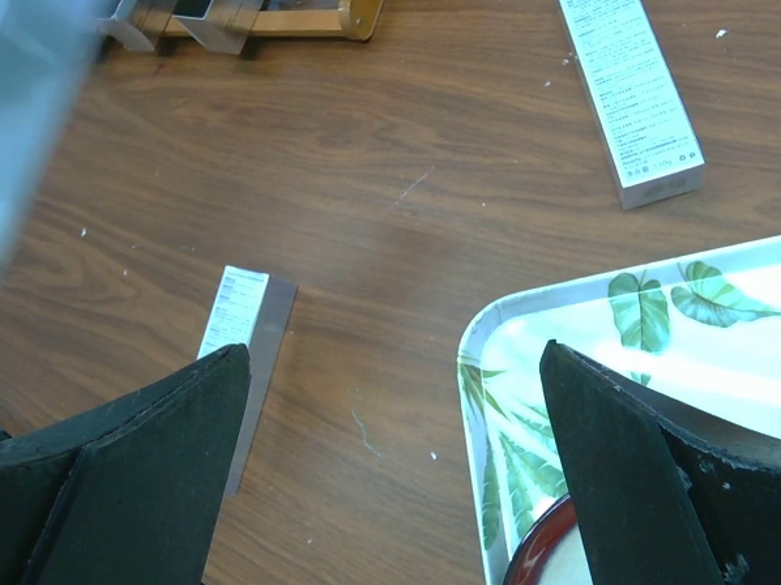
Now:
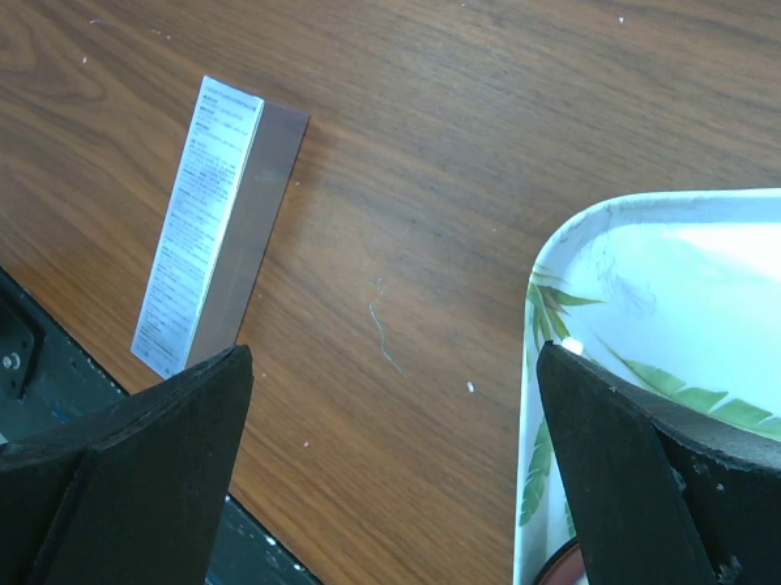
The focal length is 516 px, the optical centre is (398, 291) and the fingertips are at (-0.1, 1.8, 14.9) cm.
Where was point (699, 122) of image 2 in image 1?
[539, 252]
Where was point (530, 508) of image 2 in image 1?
[491, 535]
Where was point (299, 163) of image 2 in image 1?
[292, 318]
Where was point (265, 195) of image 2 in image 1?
[269, 341]
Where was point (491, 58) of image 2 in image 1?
[413, 234]
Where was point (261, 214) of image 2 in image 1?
[266, 356]
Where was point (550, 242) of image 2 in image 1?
[466, 333]
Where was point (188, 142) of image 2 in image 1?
[214, 310]
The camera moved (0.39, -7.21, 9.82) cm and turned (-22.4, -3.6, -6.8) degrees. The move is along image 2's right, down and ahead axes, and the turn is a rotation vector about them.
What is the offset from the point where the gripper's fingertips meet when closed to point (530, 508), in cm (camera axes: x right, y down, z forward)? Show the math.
Same point in image 1: (491, 535)
Lens distortion: small
Corrected for the turn = (491, 535) rotated by (22.4, 3.6, 6.8) degrees = (499, 329)
Parallax in y = 329 - 508 = -179 px
Pixels from centre = 329 - 291 = 38 px
Depth = (focal length × move down - pixels from centre × move ahead) / parallax = (516 × (-7.21) - 38 × 9.82) / (-179) = (-3720.36 - 373.16) / (-179) = -4093.52 / (-179) = 22.9 cm
Right of the camera = (x - centre x) × depth / focal length = (530 - 398) × 22.9 / 516 = 5.9 cm
Down from the camera = (y - centre y) × depth / focal length = (508 - 291) × 22.9 / 516 = 9.6 cm
Offset = (right, down, depth) - fingertips = (5.9, 9.6, 22.9) - (-0.1, 1.8, 14.9) = (6.0, 7.8, 8.0) cm
Between the fingers? no
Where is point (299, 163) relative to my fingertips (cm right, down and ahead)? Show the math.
Same point in image 1: (292, 318)
Lens distortion: small
Corrected for the turn = (292, 318) rotated by (22.4, 3.6, 6.8) degrees = (330, 99)
Parallax in y = 99 - 163 = -64 px
Pixels from centre = 99 - 291 = -192 px
Depth = (focal length × move down - pixels from centre × move ahead) / parallax = (516 × (-7.21) - (-192) × 9.82) / (-64) = (-3720.36 - (-1885.44)) / (-64) = -1834.92 / (-64) = 28.7 cm
Right of the camera = (x - centre x) × depth / focal length = (299 - 398) × 28.7 / 516 = -5.5 cm
Down from the camera = (y - centre y) × depth / focal length = (163 - 291) × 28.7 / 516 = -7.1 cm
Offset = (right, down, depth) - fingertips = (-5.5, -7.1, 28.7) - (-0.1, 1.8, 14.9) = (-5.4, -8.9, 13.8) cm
Between the fingers? no
